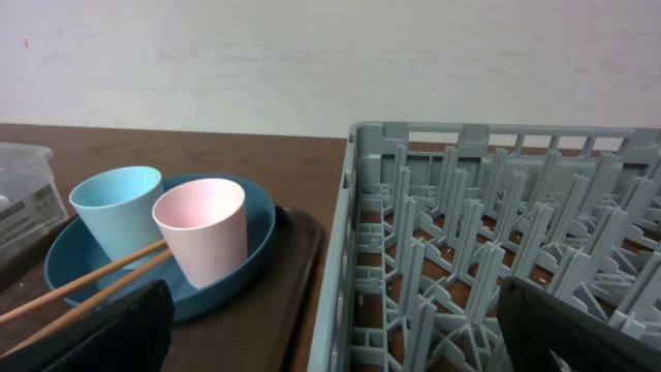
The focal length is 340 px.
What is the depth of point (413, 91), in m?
0.548
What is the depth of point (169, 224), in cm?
28.5
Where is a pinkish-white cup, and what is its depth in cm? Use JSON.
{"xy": [198, 212], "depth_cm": 31.5}
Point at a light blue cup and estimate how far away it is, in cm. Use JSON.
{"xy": [118, 226], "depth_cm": 28.9}
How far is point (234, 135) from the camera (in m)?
0.634
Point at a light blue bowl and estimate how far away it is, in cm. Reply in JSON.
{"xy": [76, 256], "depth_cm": 31.3}
